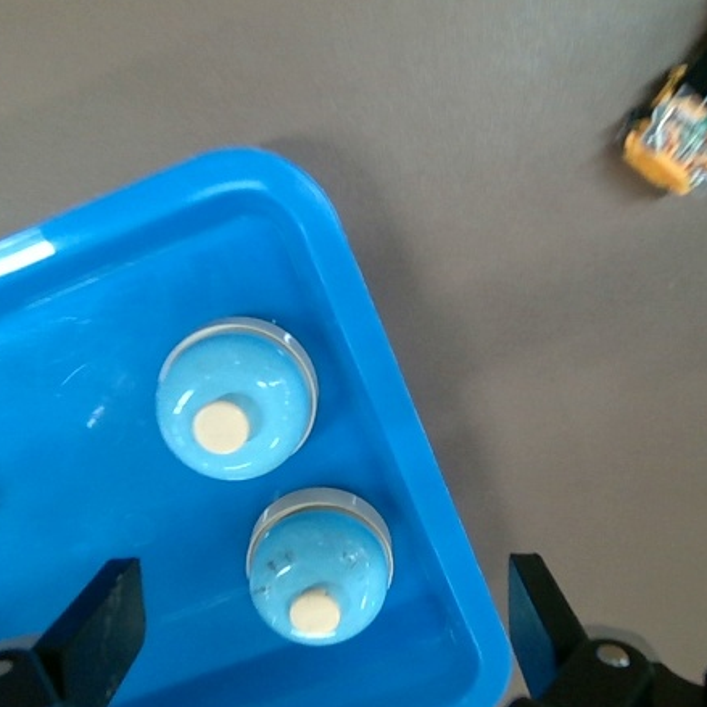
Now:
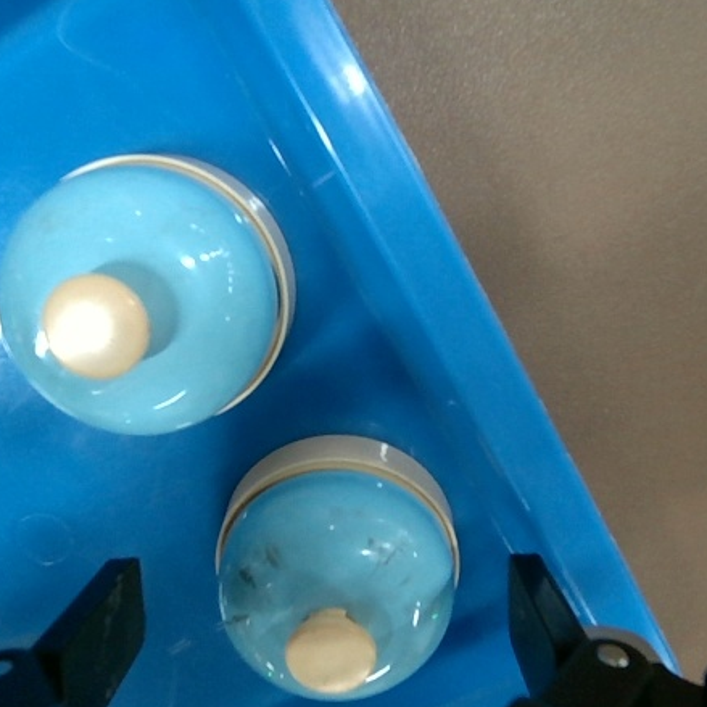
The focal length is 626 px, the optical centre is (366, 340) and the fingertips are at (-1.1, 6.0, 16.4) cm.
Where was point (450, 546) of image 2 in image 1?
[388, 562]
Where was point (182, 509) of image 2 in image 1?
[231, 519]
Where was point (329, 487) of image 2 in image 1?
[323, 520]
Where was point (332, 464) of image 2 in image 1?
[326, 506]
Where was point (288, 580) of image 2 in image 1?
[295, 570]
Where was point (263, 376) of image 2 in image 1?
[295, 450]
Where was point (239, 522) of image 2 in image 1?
[269, 533]
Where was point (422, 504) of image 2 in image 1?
[374, 535]
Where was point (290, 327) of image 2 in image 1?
[313, 424]
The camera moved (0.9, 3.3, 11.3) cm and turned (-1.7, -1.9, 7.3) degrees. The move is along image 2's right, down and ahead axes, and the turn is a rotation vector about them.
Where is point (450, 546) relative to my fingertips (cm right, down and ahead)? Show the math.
Match in image 1: (388, 562)
Lens distortion: small
With the camera's turn undone = (388, 562) rotated by (1.7, 1.9, -7.3) degrees = (435, 536)
Shift in x = 435 − 450 = -15 px
Pixels from centre = 435 − 366 = 69 px
Depth = (focal length × move right − pixels from centre × move ahead) / shift = (626 × 0.9 − 69 × 11.3) / (-15) = (563.4 − 779.7) / (-15) = -216.3 / (-15) = 14.4 cm
Right of the camera = (x − centre x) × depth / focal length = (450 − 366) × 14.4 / 626 = 1.9 cm
Down from the camera = (y − centre y) × depth / focal length = (546 − 340) × 14.4 / 626 = 4.7 cm
Offset = (right, down, depth) − fingertips = (1.9, 4.7, 14.4) − (-1.1, 6.0, 16.4) = (3.0, -1.3, -2.0) cm
If I closed now, would that point be between the fingertips? maybe
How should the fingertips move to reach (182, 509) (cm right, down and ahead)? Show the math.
Match in image 1: (231, 519)
Lens distortion: small
With the camera's turn undone = (231, 519) rotated by (1.7, 1.9, -7.3) degrees = (276, 512)
Shift in x = 276 − 182 = 94 px
Pixels from centre = 276 − 366 = -90 px
Depth = (focal length × move right − pixels from centre × move ahead) / shift = (626 × 0.9 − (-90) × 11.3) / 94 = (563.4 − (-1017)) / 94 = 1580.4 / 94 = 16.8 cm
Right of the camera = (x − centre x) × depth / focal length = (182 − 366) × 16.8 / 626 = -4.9 cm
Down from the camera = (y − centre y) × depth / focal length = (509 − 340) × 16.8 / 626 = 4.5 cm
Offset = (right, down, depth) − fingertips = (-4.9, 4.5, 16.8) − (-1.1, 6.0, 16.4) = (-3.8, -1.5, 0.4) cm
If I closed now, would that point be between the fingertips? maybe
